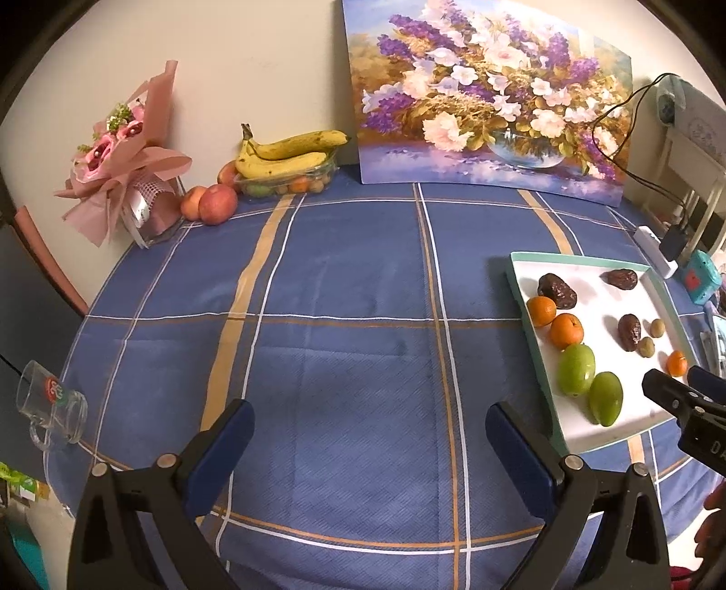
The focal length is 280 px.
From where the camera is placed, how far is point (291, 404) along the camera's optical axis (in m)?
0.24

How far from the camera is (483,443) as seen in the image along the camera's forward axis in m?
0.20

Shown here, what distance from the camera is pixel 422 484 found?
0.616 feet

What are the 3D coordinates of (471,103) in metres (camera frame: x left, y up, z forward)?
(-0.172, 0.355, 0.332)

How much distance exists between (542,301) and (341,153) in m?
0.46

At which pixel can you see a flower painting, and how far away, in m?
(490, 95), 0.316 m

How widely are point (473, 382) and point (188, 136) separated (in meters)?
0.67

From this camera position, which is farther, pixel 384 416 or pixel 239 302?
pixel 239 302

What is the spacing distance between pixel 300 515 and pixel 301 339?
0.17 m

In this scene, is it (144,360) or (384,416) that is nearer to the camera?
(384,416)

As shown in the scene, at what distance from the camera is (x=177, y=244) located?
1.360ft

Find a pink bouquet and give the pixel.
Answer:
(122, 159)

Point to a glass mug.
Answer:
[49,403]

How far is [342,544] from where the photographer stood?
16.2 cm

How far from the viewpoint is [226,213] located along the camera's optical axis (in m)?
0.41

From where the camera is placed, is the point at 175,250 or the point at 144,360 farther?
the point at 175,250

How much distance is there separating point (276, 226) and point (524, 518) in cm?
46.9

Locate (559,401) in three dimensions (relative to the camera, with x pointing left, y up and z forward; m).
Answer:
(-0.181, -0.078, 0.209)

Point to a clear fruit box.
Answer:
(281, 186)

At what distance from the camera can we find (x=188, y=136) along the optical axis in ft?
1.31

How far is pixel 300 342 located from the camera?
0.896 ft
